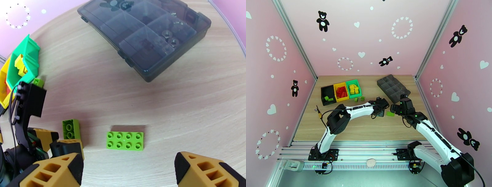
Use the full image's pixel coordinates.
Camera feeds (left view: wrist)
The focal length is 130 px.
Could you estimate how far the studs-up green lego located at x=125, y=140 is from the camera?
About 205 mm
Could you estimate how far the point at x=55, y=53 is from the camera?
About 334 mm
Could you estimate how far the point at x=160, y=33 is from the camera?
About 198 mm
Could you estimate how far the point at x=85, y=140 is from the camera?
About 242 mm
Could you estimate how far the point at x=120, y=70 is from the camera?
About 263 mm
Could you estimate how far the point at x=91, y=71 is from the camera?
About 280 mm
